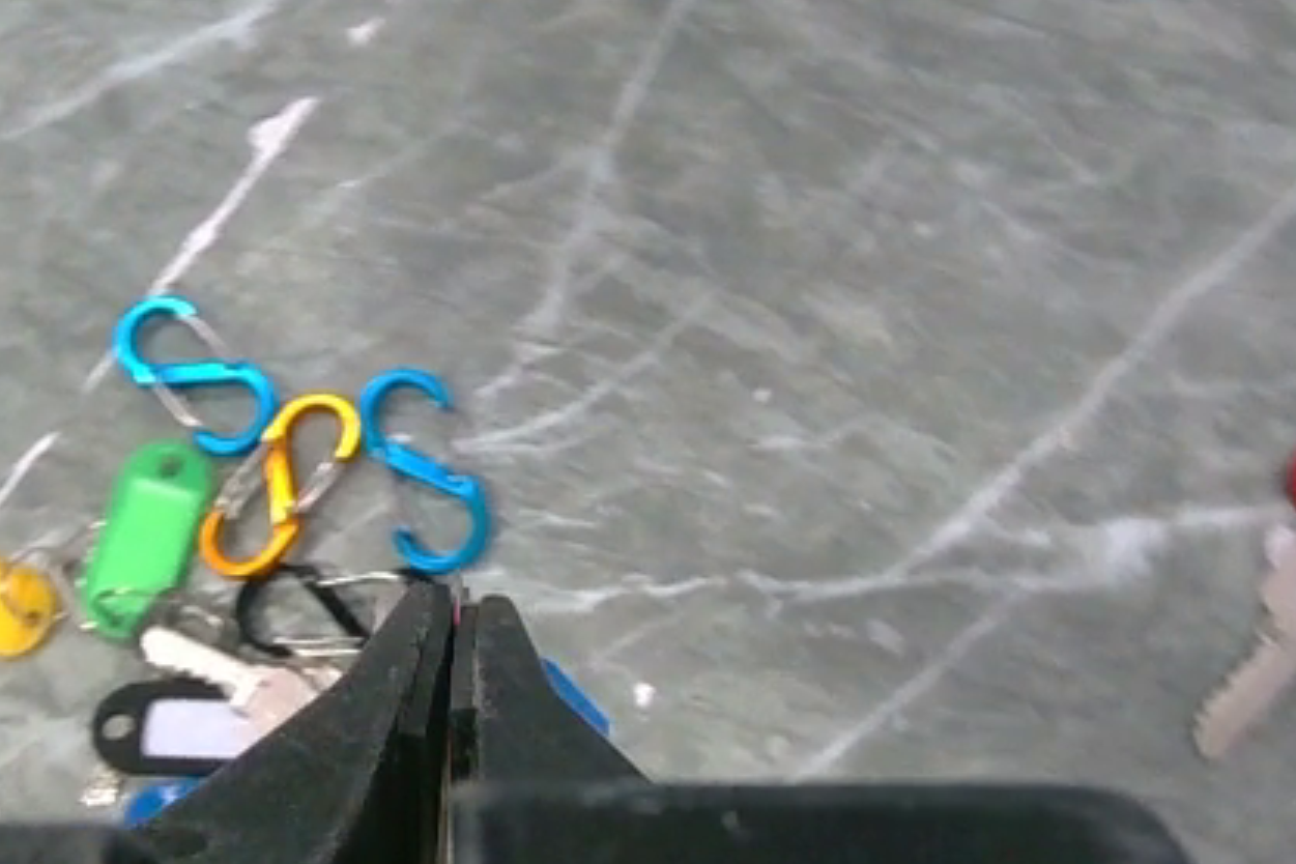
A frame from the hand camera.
The estimated width of the green key tag at x=163, y=489 is 2 centimeters.
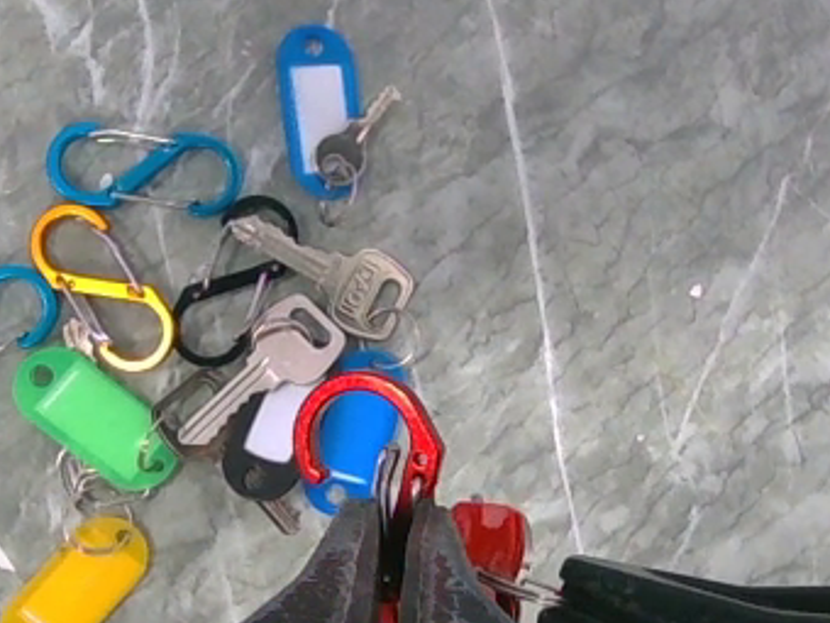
The estimated width of the green tag at x=64, y=394 is 2 centimeters.
